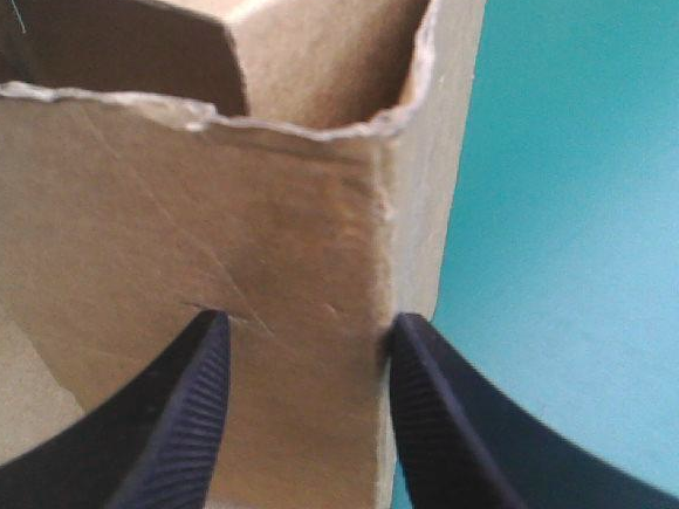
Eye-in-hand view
The distance from the gripper fingertips to the box located at <164, 217> is what, in inches?
Answer:
1.7 inches
